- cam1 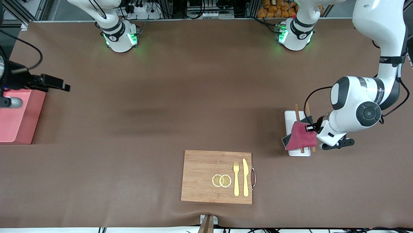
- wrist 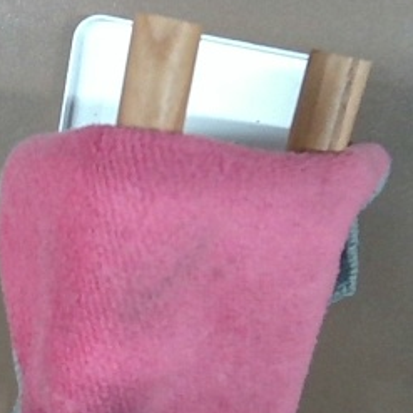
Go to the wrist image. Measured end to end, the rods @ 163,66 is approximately 2.3 cm.
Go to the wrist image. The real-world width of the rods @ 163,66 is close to 1.4 cm.
